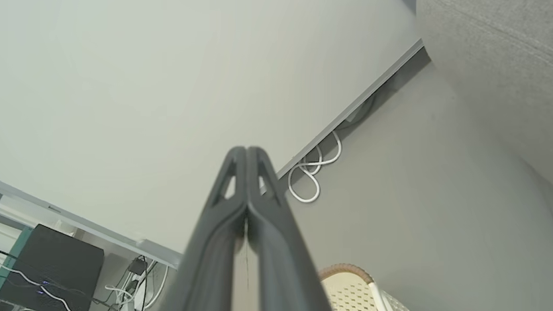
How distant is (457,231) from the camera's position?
0.554 m

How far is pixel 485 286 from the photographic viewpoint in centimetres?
48.8

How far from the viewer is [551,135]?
24.5 centimetres

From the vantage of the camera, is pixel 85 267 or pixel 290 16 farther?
pixel 85 267

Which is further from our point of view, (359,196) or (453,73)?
(359,196)

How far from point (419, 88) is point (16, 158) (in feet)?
3.210

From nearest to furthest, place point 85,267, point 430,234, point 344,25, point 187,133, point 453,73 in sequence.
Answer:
point 453,73 < point 430,234 < point 344,25 < point 187,133 < point 85,267

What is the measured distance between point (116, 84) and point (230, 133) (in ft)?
0.917

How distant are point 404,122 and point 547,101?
1.759 feet

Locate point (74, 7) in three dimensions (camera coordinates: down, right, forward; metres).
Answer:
(-0.281, -0.383, 0.566)

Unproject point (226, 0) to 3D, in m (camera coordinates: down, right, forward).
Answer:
(-0.300, -0.097, 0.607)

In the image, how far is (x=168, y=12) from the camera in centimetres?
60.0

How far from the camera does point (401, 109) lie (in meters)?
0.779

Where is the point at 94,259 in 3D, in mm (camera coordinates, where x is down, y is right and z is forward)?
(697, -1221, 2094)

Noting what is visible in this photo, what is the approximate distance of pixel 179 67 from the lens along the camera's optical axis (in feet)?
2.196

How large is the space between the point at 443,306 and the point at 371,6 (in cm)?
55.6

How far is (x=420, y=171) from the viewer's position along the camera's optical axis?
0.661 meters

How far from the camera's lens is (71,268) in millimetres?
1898

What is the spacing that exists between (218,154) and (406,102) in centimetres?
47.0

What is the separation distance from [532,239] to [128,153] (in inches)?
31.11

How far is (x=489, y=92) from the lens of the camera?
0.304m

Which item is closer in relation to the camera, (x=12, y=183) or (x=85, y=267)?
(x=12, y=183)

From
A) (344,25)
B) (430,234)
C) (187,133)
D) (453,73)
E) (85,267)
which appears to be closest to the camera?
(453,73)
